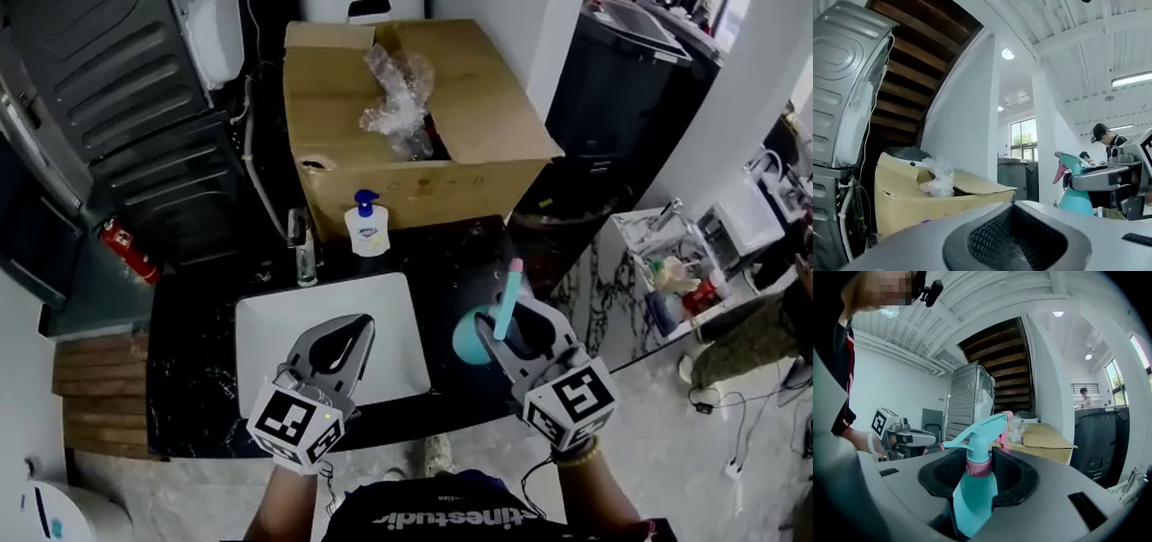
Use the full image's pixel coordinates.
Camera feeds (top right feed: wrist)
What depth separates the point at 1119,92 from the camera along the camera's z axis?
5.777ft

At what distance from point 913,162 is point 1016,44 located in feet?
5.76

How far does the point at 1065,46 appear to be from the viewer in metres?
1.23

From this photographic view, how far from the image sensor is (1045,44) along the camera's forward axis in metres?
1.38

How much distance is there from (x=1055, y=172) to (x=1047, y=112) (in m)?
0.80

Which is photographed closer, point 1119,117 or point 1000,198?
point 1000,198

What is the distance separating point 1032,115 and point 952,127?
9.798ft

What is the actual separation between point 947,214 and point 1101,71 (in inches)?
120.09

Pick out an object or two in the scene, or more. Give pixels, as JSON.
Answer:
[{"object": "cardboard box", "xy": [909, 196]}]

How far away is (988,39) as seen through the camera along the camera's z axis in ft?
4.39

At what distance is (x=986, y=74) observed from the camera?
1123 mm

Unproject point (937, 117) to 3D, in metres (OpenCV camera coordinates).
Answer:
(-0.671, -0.262, 1.842)

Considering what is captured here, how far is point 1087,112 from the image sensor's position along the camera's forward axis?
3.06 metres

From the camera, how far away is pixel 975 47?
5.157 feet

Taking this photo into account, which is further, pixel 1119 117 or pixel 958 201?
pixel 1119 117

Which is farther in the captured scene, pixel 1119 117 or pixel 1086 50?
pixel 1119 117

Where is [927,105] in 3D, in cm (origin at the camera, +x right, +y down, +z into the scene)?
(-84.2, -45.9, 183.0)

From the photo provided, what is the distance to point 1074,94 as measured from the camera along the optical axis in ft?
7.87
